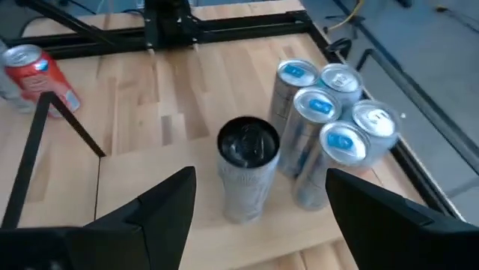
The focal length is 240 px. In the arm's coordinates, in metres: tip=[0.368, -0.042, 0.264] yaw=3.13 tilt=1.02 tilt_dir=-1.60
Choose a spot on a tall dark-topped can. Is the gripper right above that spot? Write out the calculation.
Tall dark-topped can: at (247, 176)
Where the gripper would land: below the image
Gap right in the image: about -0.006 m
Gap up in the image: about 0.046 m
Image right, in the arm's axes = (cos(yaw), sin(yaw)) = (cos(3.13), sin(3.13)) = (-1.000, 0.012)
Image up, in the arm's axes = (-sin(yaw), cos(yaw)) = (-0.012, -1.000)
Move = gap right * image right + gap up * image up = -0.006 * (-1.000, 0.012) + 0.046 * (-0.012, -1.000) = (0.005, -0.046) m
New position = tip + move = (0.368, -0.042) + (0.005, -0.046) = (0.373, -0.088) m
Distance to move = sqrt(0.005^2 + (-0.046)^2) = 0.046 m
Lined up (within 0.02 m)? 0.046 >= 0.02, so no
